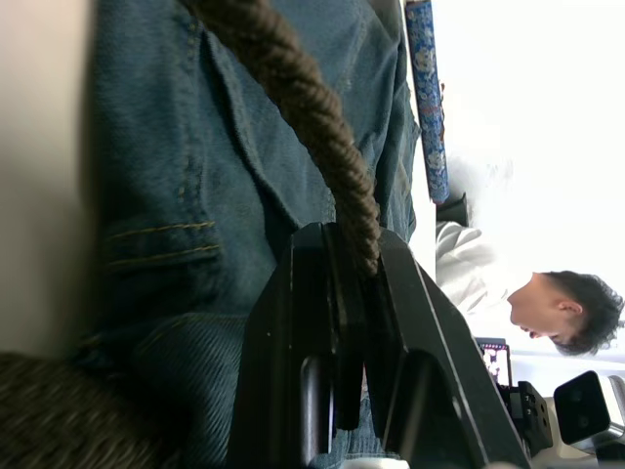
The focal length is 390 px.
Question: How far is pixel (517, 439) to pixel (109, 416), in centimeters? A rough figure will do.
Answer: Looks like 7 cm.

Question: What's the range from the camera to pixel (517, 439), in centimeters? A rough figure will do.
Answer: Approximately 5 cm.

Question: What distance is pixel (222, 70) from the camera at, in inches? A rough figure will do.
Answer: Somewhere near 5 in.

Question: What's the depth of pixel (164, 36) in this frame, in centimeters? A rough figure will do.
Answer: It's about 11 cm away.

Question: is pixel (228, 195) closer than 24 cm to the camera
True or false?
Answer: True

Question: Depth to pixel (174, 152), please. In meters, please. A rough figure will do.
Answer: About 0.11 m from the camera.

